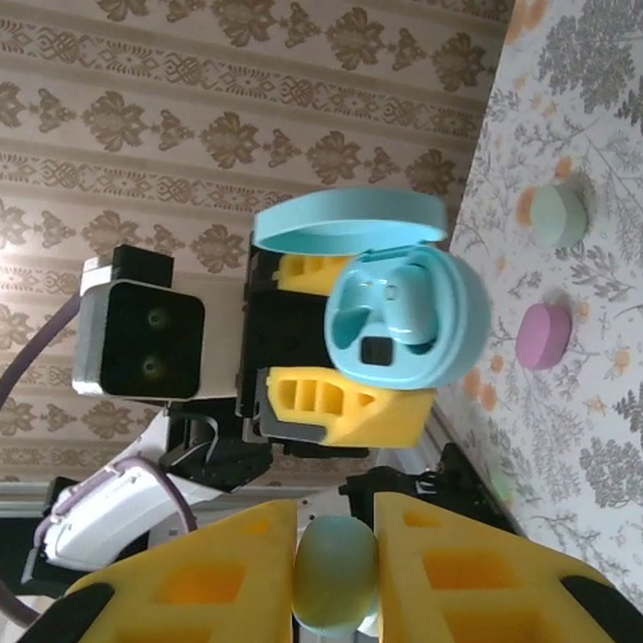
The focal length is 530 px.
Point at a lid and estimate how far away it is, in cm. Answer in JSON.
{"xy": [355, 220], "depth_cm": 12.0}
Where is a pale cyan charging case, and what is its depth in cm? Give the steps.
Position in the image: (409, 307)
Endpoints: (332, 190), (429, 387)
Apparent size = √((429 - 332)² + (387 - 190)²) = 220 px
Physical size ≈ 5.7 cm
Depth = focal length × physical size / apparent size = 530 × 5.7 / 220 = 13.7 cm
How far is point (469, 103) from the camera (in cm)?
68.4
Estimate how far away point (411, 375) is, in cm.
14.0
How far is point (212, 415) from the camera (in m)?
0.312
